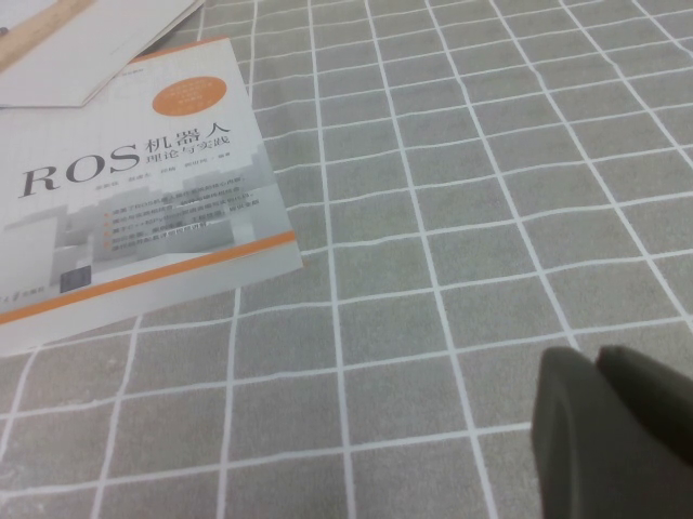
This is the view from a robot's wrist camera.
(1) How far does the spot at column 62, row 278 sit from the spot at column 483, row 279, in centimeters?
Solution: Close to 19 cm.
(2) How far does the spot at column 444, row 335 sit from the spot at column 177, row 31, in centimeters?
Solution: Close to 37 cm.
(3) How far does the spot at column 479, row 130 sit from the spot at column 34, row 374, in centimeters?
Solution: Close to 26 cm.
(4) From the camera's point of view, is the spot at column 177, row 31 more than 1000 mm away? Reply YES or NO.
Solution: NO
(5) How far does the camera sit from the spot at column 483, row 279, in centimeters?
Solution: The spot at column 483, row 279 sits about 28 cm away.
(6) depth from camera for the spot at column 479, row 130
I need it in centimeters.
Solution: It's 37 cm away.
